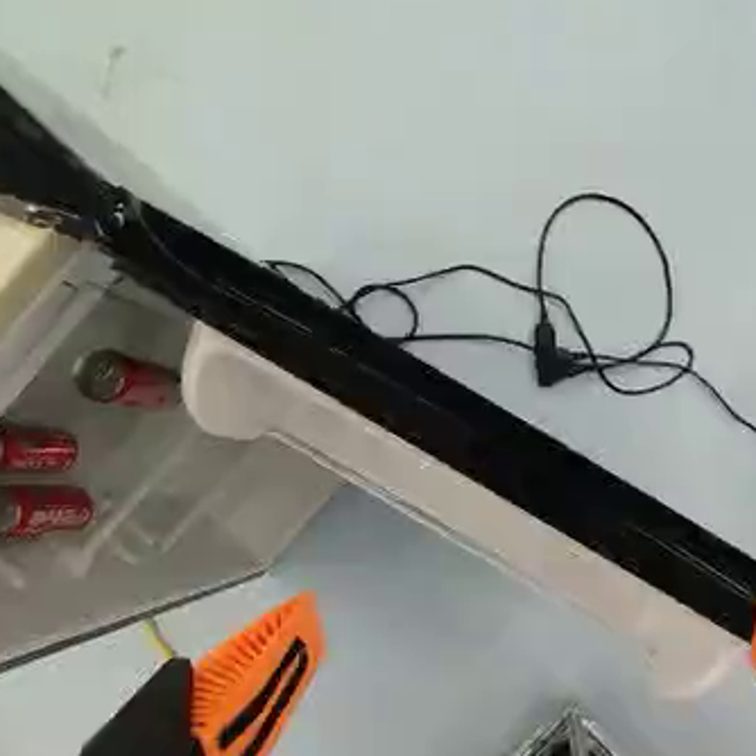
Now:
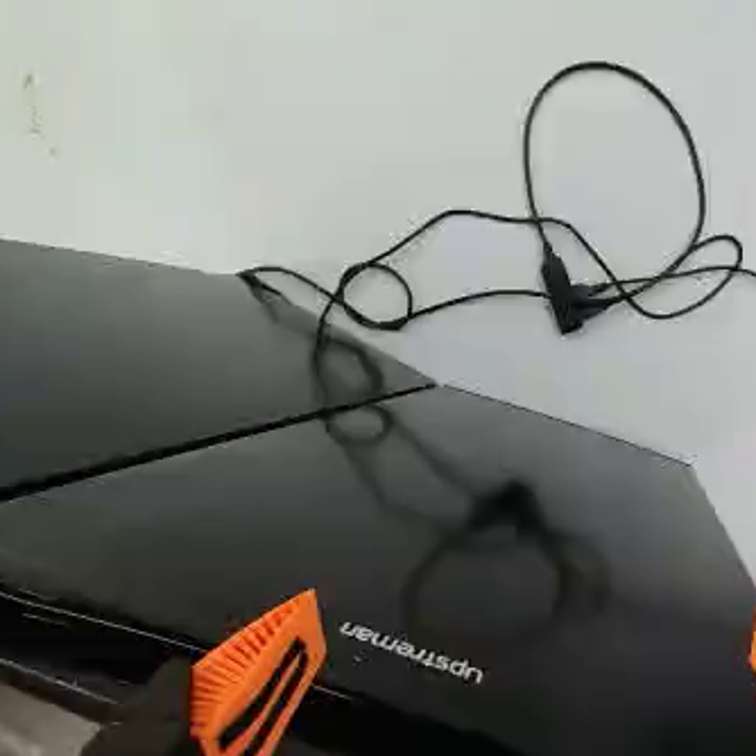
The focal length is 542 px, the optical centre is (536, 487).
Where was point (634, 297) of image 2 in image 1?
[604, 370]
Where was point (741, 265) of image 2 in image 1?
[691, 368]
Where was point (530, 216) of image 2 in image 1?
[535, 287]
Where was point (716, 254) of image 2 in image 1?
[673, 355]
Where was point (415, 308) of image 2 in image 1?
[418, 333]
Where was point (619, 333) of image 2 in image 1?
[587, 396]
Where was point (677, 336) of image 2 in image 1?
[634, 409]
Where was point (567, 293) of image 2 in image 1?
[551, 352]
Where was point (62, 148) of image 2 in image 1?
[127, 113]
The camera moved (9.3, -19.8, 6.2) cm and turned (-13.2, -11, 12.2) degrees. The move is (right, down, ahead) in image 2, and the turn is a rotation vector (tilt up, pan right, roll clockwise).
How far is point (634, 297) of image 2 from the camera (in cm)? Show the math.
In image 1: (604, 370)
Lens distortion: small
With the camera's turn undone = (604, 370) rotated by (13.2, 11, -12.2) degrees = (679, 197)
Parallax in y = 197 - 297 = -100 px
Pixels from centre = 197 - 487 = -290 px
Depth = (focal length * move down - pixels from centre * move ahead) / parallax = (542 * (-19.8) - (-290) * 6.2) / (-100) = (-10731.6 - (-1798)) / (-100) = -8933.6 / (-100) = 89.3 cm
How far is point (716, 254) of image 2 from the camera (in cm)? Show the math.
In image 1: (673, 355)
Lens distortion: small
With the camera's turn undone = (673, 355) rotated by (13.2, 11, -12.2) degrees = (759, 154)
Parallax in y = 154 - 254 = -100 px
Pixels from centre = 154 - 487 = -333 px
Depth = (focal length * move down - pixels from centre * move ahead) / parallax = (542 * (-19.8) - (-333) * 6.2) / (-100) = (-10731.6 - (-2064.6)) / (-100) = -8667 / (-100) = 86.7 cm
